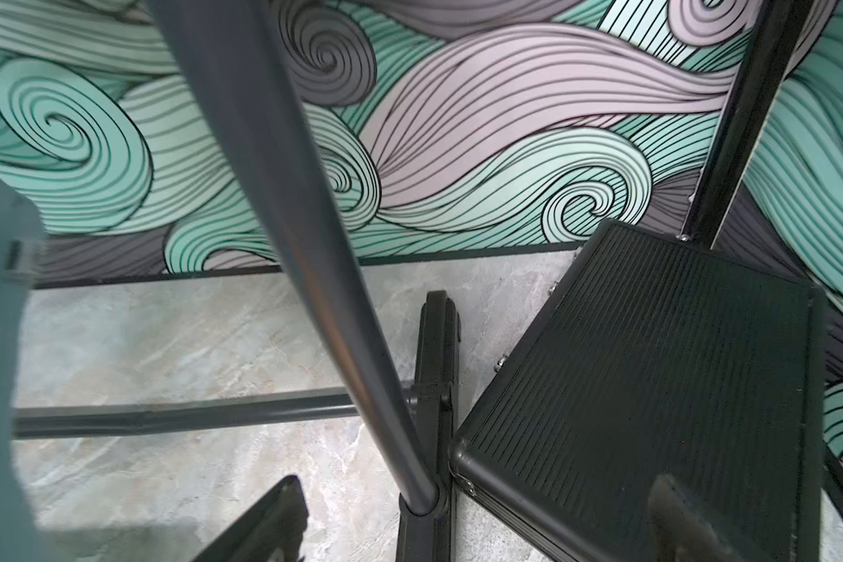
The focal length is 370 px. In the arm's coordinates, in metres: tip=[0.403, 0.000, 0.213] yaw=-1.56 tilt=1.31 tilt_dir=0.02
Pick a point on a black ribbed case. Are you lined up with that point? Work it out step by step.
Black ribbed case: at (648, 371)
Going straight down, the gripper lands: below the picture
Error right in the picture ≈ 0.128 m
Error up in the picture ≈ 0.139 m
Picture right, in the arm's axes = (cos(yaw), sin(yaw)) = (cos(-1.56), sin(-1.56)) = (0.011, -1.000)
Picture up, in the arm's axes = (-sin(yaw), cos(yaw)) = (1.000, 0.011)
Move = error right × picture right + error up × picture up = 0.128 × (0.011, -1.000) + 0.139 × (1.000, 0.011) = (0.140, -0.126) m
Target = tip + move = (0.403, 0.000) + (0.140, -0.126) = (0.543, -0.126) m
Distance to move = √(0.140² + (-0.126)²) = 0.188 m
Lined up (within 0.02 m)? 0.188 ≥ 0.02, so no
